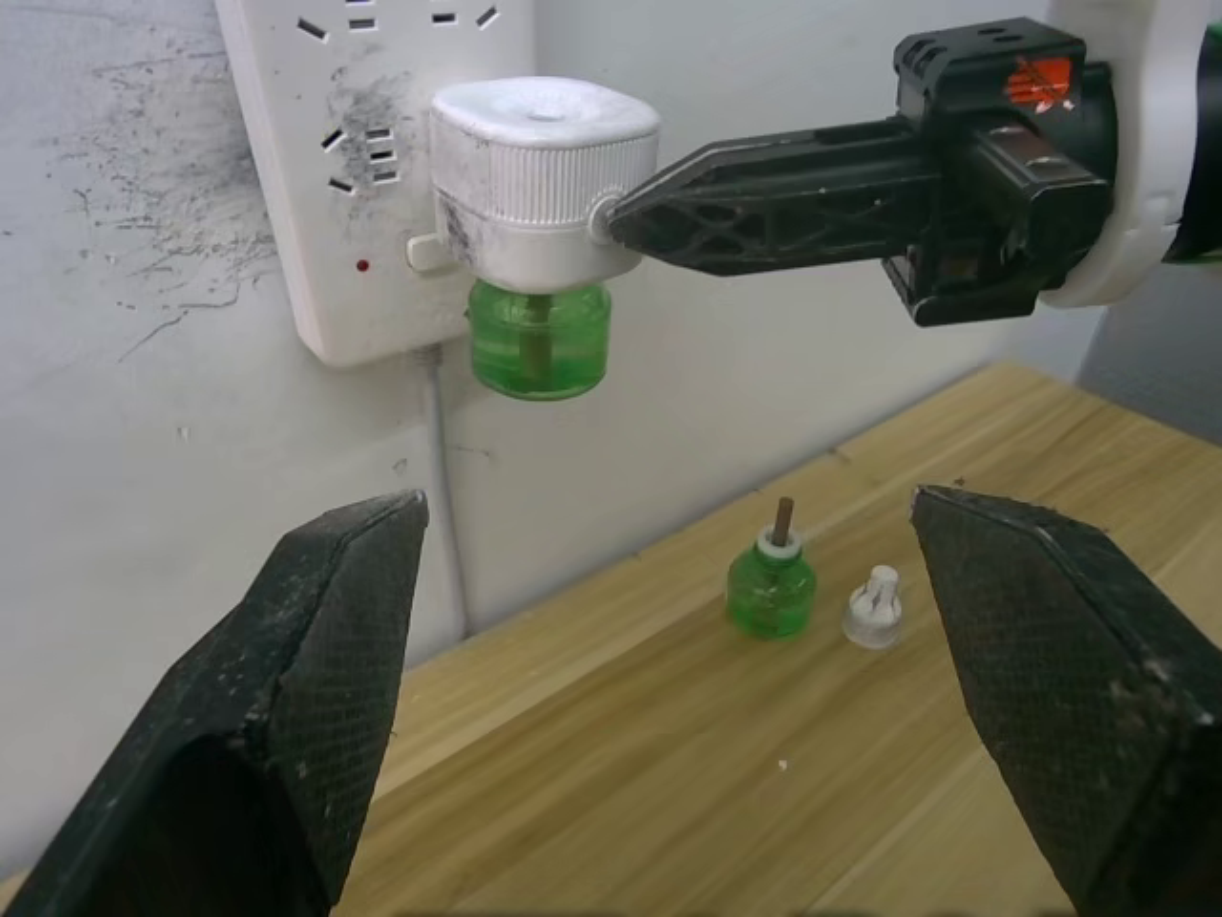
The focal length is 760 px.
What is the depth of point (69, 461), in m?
0.234
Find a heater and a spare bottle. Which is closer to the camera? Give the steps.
Heater: at (539, 170), depth ≈ 17.6 cm
Spare bottle: at (774, 579), depth ≈ 36.9 cm
Depths: 17.6 < 36.9
Closer: heater
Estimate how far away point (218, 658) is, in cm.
6.5
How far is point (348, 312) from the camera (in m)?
0.231
